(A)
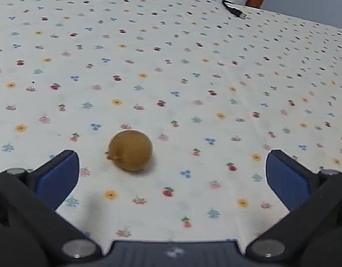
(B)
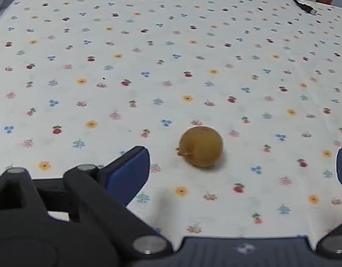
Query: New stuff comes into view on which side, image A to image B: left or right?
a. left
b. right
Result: a. left
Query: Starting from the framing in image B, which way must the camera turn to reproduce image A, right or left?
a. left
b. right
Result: b. right
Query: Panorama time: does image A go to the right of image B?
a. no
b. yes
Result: b. yes
